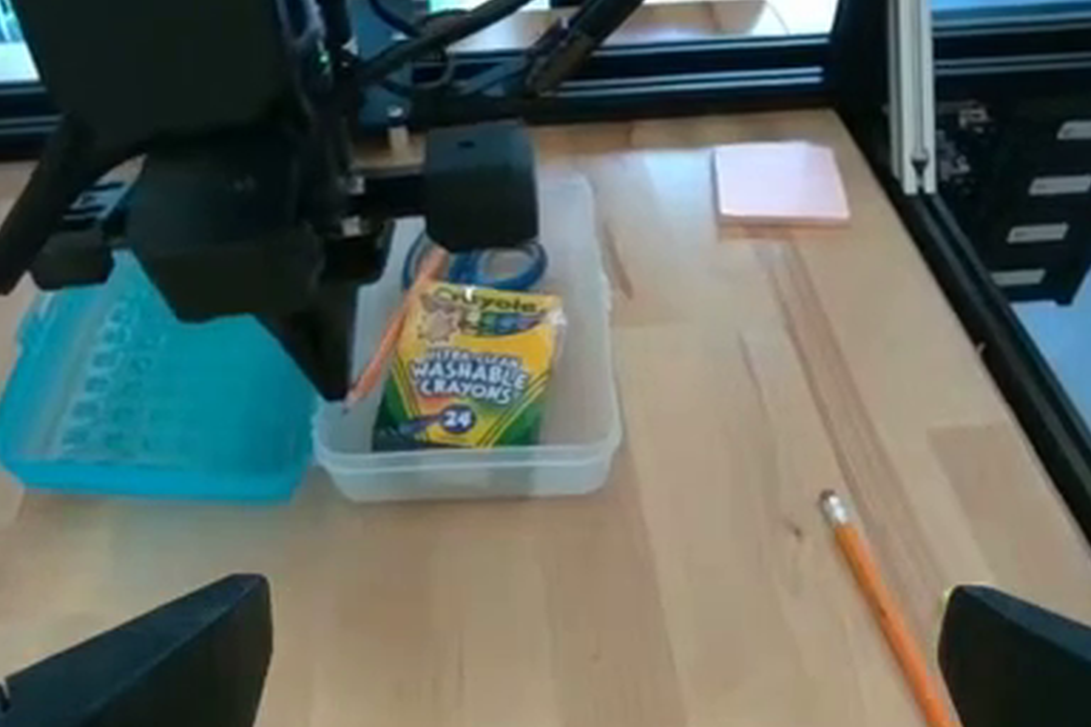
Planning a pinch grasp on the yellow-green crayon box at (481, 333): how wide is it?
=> Looks like 0.072 m.
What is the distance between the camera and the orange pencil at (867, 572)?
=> The depth is 0.380 m.
